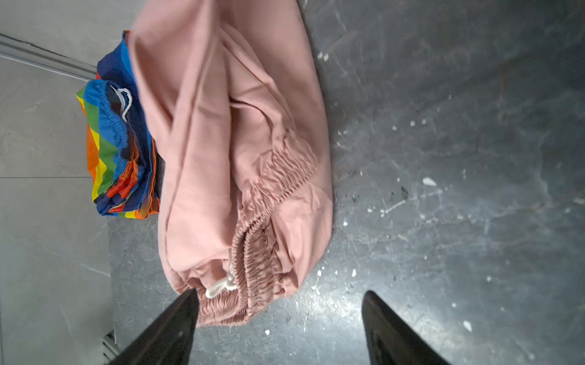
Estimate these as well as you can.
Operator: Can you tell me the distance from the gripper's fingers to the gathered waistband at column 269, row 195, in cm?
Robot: 9.0 centimeters.
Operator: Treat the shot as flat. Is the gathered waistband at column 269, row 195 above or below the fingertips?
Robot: Above.
